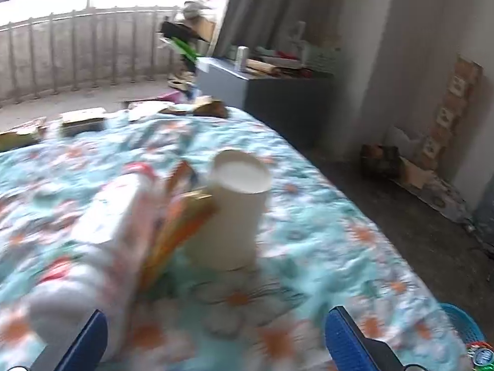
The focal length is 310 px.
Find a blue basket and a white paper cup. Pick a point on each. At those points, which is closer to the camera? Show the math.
Blue basket: at (463, 323), depth: about 59.6 cm
White paper cup: at (239, 181), depth: about 22.8 cm
Depths: 22.8 < 59.6
Closer: white paper cup
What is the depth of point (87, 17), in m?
1.616
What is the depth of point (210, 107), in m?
0.519
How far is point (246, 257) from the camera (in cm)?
27.1
